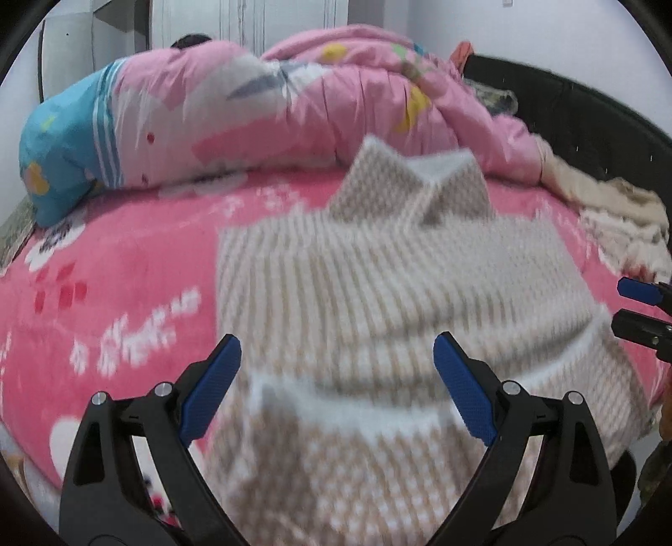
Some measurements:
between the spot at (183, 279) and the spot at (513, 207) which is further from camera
spot at (513, 207)
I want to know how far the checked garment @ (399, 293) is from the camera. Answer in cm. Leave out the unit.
20.3
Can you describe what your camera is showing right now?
My gripper's dark fingers with blue pads are in front of a bed with a pink patterned sheet, where a beige and white checked piece of fabric is spread out and a colourful quilt is bunched up behind it.
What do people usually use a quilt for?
Keeping warm in bed
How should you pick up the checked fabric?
Pinch a fold gently and lift slowly
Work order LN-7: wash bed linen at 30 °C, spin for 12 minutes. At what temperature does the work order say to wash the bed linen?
The work order says to wash it at 30 °C.
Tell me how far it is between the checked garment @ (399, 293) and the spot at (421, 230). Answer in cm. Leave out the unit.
9.2
